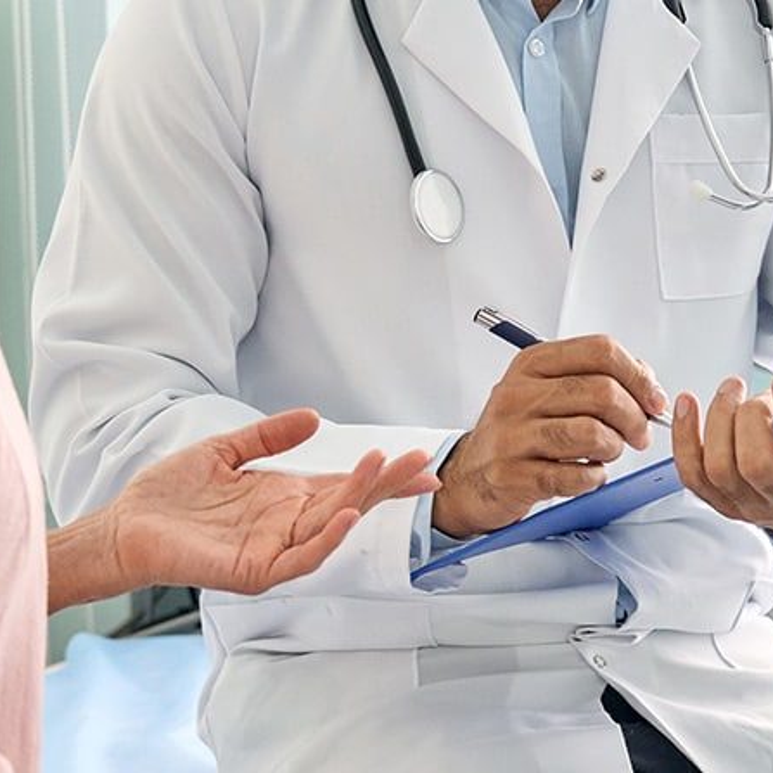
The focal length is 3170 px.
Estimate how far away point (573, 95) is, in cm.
171.2
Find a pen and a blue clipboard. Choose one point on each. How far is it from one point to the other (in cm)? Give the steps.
Pen: at (530, 341), depth ~ 150.4 cm
Blue clipboard: at (659, 481), depth ~ 147.0 cm
Offset across the image ~ 8.6 cm
Depth offset = 150.4 - 147.0 = 3.4 cm
Distance = sqrt(offset across the image**2 + depth offset**2) = sqrt(8.6**2 + 3.4**2) = 9.2 cm
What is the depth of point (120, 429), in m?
1.59
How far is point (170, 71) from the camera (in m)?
1.65
